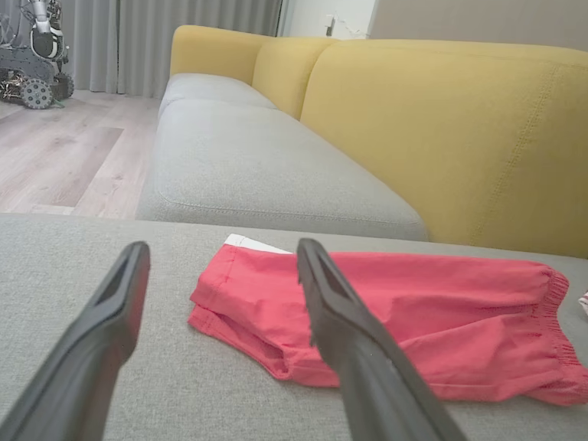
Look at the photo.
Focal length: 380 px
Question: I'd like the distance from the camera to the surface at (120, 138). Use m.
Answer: 1.98 m

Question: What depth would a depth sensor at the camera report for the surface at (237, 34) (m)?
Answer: 2.64 m

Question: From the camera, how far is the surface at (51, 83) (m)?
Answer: 2.36 m

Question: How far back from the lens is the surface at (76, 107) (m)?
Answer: 2.43 m

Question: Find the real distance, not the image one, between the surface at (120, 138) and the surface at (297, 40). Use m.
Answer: 1.10 m

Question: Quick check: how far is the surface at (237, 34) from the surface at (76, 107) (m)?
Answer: 1.27 m

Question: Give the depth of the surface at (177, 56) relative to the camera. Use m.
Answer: 2.56 m

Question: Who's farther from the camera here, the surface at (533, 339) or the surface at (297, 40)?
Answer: the surface at (297, 40)

